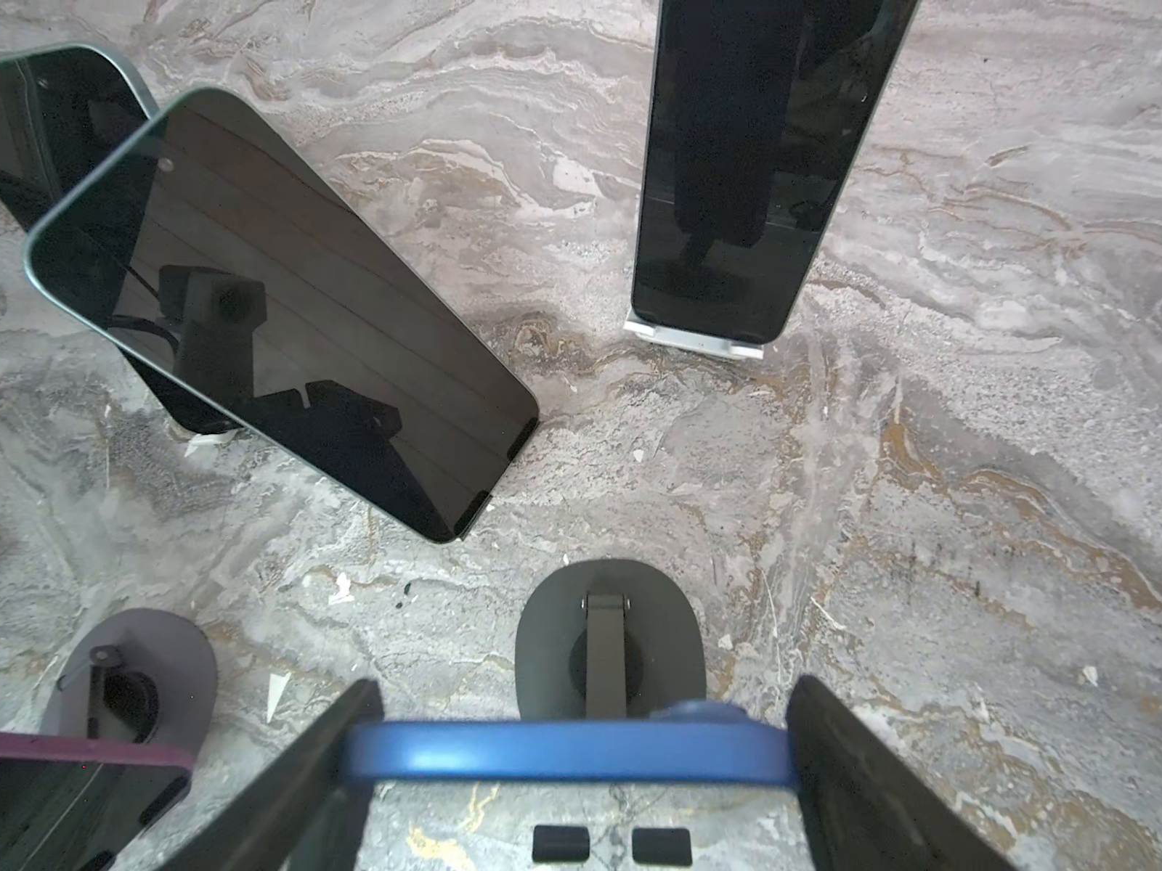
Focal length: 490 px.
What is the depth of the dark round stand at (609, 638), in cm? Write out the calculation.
Physical span ≈ 8.2 cm
Endpoints: (515, 644), (700, 633)
Span in pixels = √((700 - 515)² + (644 - 633)²) = 185 px
Distance = focal length · physical span / span in pixels = 490 · 8.2 / 185 = 21.7 cm
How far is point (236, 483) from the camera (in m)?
0.256
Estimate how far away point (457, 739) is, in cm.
7.2
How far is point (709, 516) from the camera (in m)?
0.227
